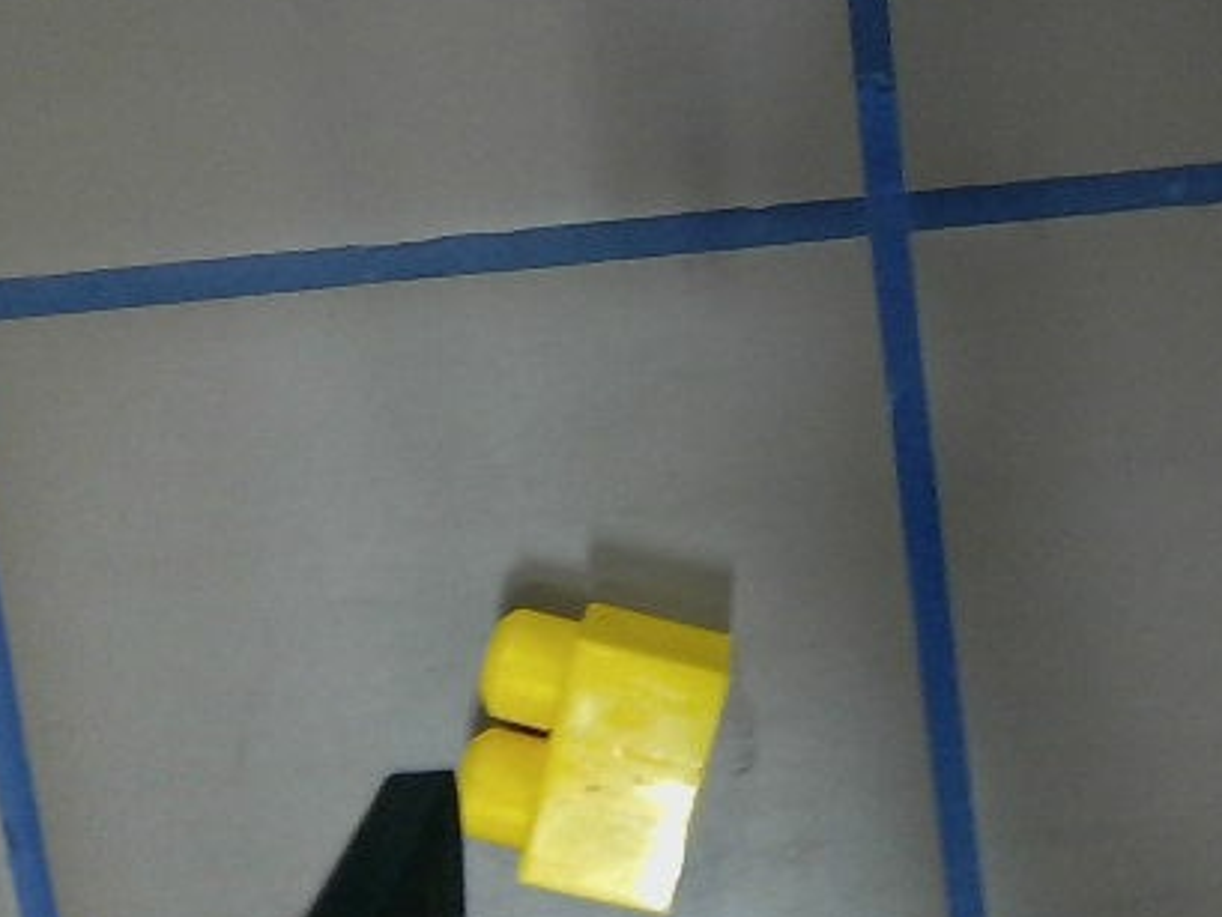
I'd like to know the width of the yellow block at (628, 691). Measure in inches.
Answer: It's about 2.0 in across.
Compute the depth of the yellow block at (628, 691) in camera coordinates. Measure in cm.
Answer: Roughly 31.5 cm from the viewpoint.
